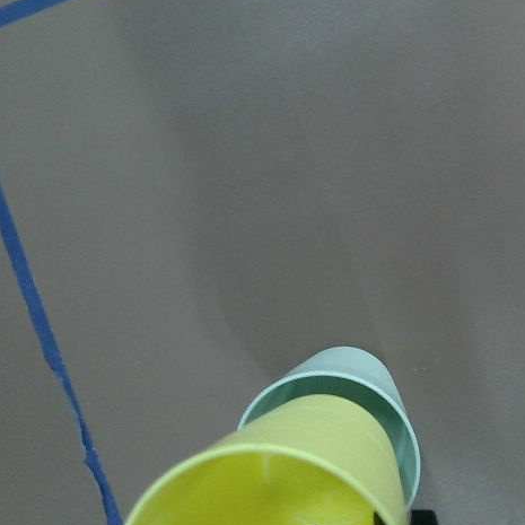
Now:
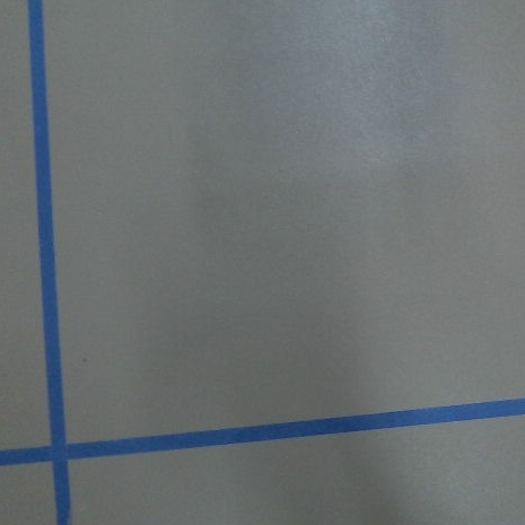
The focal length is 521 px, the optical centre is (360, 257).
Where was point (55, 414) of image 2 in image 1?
out of view
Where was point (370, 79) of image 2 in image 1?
out of view
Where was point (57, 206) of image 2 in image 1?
out of view
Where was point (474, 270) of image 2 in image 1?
out of view
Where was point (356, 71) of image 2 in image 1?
out of view
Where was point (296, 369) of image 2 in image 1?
out of view
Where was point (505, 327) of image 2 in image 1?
out of view
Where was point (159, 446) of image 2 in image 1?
[43, 7]
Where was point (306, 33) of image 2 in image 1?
out of view
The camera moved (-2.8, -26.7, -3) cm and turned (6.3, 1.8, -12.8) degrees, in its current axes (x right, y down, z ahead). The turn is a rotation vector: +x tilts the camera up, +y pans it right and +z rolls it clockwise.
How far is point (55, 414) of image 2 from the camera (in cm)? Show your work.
Match in image 1: out of view, so can't triangulate
Depth by eye ≈ 33.6 cm
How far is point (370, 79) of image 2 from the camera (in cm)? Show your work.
Match in image 1: out of view, so can't triangulate
Depth by eye ≈ 34.0 cm
